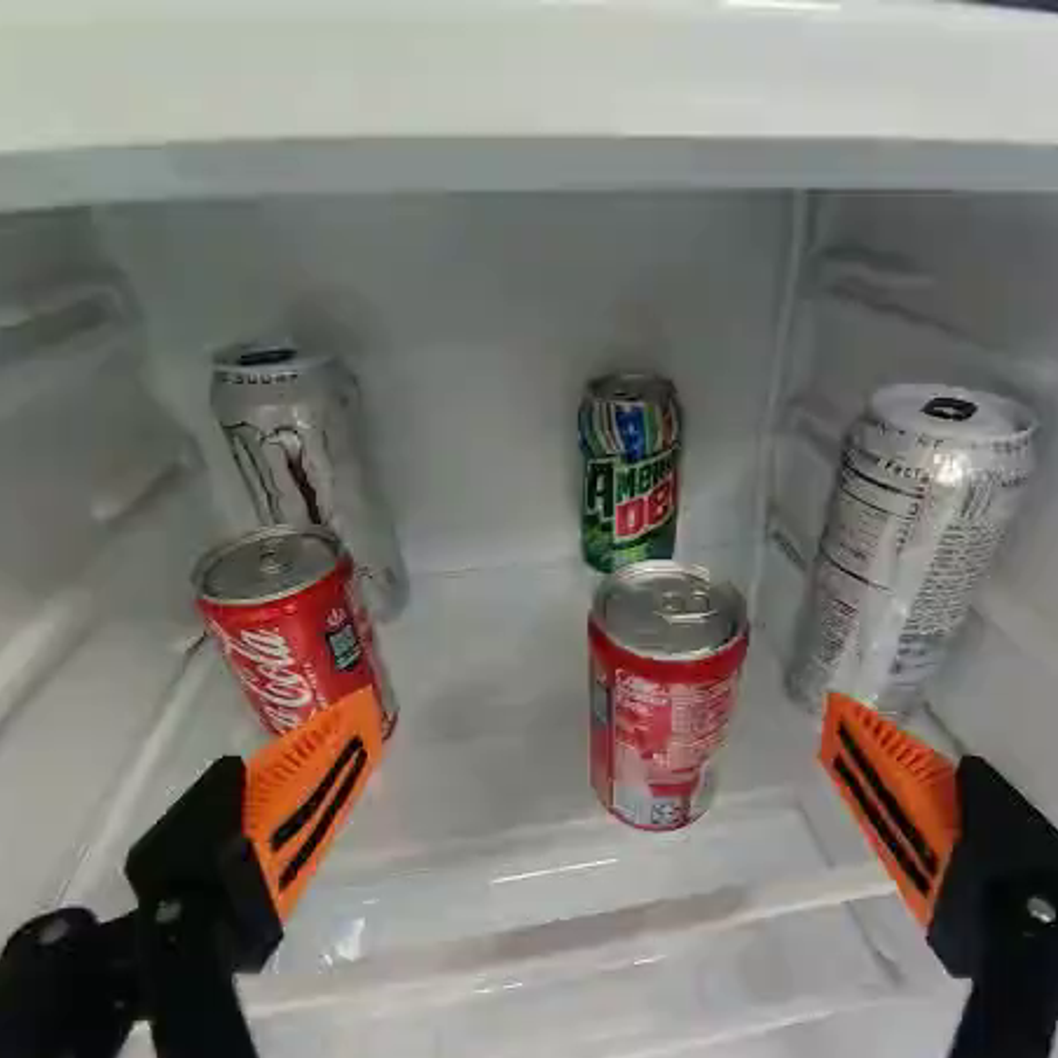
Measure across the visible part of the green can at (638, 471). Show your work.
Physical size ≈ 6.0 cm
Endpoints: (581, 471), (679, 471)
Size in pixels = 679 - 581 = 98 px
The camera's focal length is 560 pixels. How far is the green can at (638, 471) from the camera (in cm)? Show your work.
Depth = focal length × physical size / size in pixels = 560 × 6.0 / 98 = 34.3 cm
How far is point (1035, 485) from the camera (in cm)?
21.0
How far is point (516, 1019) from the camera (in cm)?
33.9
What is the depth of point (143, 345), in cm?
29.6
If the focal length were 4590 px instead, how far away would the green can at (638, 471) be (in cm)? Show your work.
Depth = focal length × physical size / size in pixels = 4590 × 6.0 / 98 = 281.0 cm
